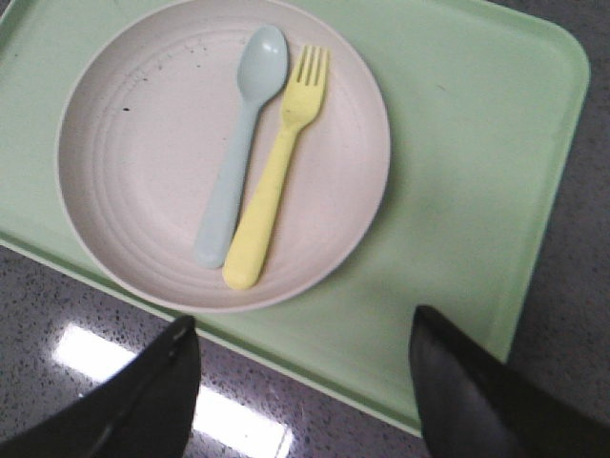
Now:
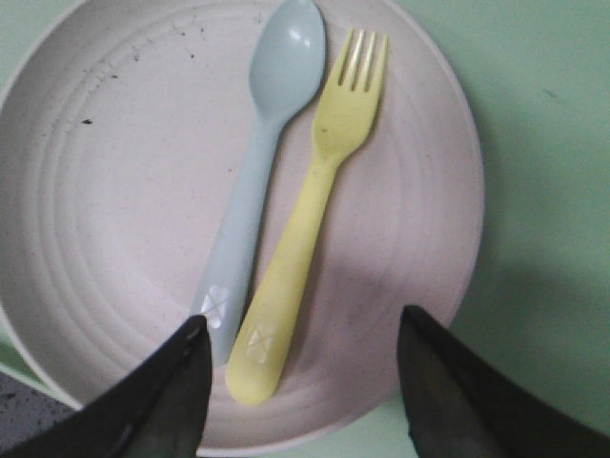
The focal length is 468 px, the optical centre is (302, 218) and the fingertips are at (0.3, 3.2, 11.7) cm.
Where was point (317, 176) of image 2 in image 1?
[283, 138]
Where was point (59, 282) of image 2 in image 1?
[107, 213]
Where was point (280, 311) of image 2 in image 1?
[260, 227]
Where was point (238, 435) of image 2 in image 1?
[231, 302]
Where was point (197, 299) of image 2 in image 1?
[202, 224]
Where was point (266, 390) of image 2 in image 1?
[250, 281]
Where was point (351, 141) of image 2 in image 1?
[306, 117]
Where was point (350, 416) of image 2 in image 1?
[306, 286]
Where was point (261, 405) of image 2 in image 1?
[246, 290]
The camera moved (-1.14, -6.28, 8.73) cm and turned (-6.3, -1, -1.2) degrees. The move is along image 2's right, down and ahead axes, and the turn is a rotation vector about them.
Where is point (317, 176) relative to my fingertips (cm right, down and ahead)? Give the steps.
Match in image 1: (283, 138)
Lens distortion: small
Corrected for the turn = (283, 138) rotated by (6.3, 1, 1.2) degrees = (293, 84)
Disparity in y = 84 - 176 = -92 px
Pixels from centre = 84 - 218 = -134 px
Depth = (focal length * move down - pixels from centre * move ahead) / disparity = (468 * (-6.28) - (-134) * 8.73) / (-92) = (-2939.04 - (-1169.82)) / (-92) = -1769.22 / (-92) = 19.2 cm
Right of the camera = (x - centre x) * depth / focal length = (317 - 302) * 19.2 / 468 = 0.6 cm
Down from the camera = (y - centre y) * depth / focal length = (176 - 218) * 19.2 / 468 = -1.7 cm
From the fingertips = (right, down, depth) - fingertips = (0.6, -1.7, 19.2) - (0.3, 3.2, 11.7) = (0.3, -4.9, 7.5) cm
Between the fingers? no
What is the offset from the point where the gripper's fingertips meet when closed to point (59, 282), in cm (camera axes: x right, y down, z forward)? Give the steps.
Match in image 1: (107, 213)
Lens distortion: small
Corrected for the turn = (107, 213) rotated by (6.3, 1, 1.2) degrees = (116, 157)
Disparity in y = 157 - 282 = -125 px
Pixels from centre = 157 - 218 = -61 px
Depth = (focal length * move down - pixels from centre * move ahead) / disparity = (468 * (-6.28) - (-61) * 8.73) / (-125) = (-2939.04 - (-532.53)) / (-125) = -2406.51 / (-125) = 19.3 cm
Right of the camera = (x - centre x) * depth / focal length = (59 - 302) * 19.3 / 468 = -10.0 cm
Down from the camera = (y - centre y) * depth / focal length = (282 - 218) * 19.3 / 468 = 2.6 cm
From the fingertips = (right, down, depth) - fingertips = (-10.0, 2.6, 19.3) - (0.3, 3.2, 11.7) = (-10.3, -0.6, 7.6) cm
Between the fingers? no
